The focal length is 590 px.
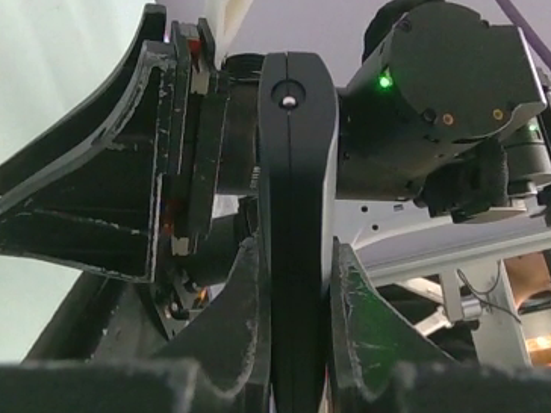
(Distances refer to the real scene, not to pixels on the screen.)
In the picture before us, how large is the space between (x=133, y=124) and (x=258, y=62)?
0.191 feet

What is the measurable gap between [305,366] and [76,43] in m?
0.424

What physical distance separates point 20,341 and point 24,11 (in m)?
0.217

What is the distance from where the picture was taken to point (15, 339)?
0.322 metres

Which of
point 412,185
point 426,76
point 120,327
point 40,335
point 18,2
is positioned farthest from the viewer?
point 120,327

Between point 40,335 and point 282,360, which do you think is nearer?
point 282,360

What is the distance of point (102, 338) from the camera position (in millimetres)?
402

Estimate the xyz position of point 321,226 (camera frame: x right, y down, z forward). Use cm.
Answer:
(0.8, 0.3, 9.7)

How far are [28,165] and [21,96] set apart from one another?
0.114 m

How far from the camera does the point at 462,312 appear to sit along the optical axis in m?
1.087

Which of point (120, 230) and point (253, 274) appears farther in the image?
point (120, 230)

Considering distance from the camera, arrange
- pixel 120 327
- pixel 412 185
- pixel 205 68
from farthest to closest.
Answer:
pixel 120 327
pixel 412 185
pixel 205 68

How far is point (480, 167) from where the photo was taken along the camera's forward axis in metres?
0.284

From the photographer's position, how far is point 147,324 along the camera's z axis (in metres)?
0.479

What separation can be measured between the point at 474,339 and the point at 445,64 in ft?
3.253

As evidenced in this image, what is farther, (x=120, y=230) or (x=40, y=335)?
(x=40, y=335)

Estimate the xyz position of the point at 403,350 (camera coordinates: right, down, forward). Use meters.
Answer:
(0.018, 0.020, 0.085)

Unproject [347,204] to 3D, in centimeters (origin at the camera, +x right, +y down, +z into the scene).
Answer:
(6.2, -0.2, 50.6)

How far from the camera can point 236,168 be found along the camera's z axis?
0.871 ft

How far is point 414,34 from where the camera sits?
212 millimetres

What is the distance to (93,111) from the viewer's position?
0.282m

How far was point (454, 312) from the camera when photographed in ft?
3.559
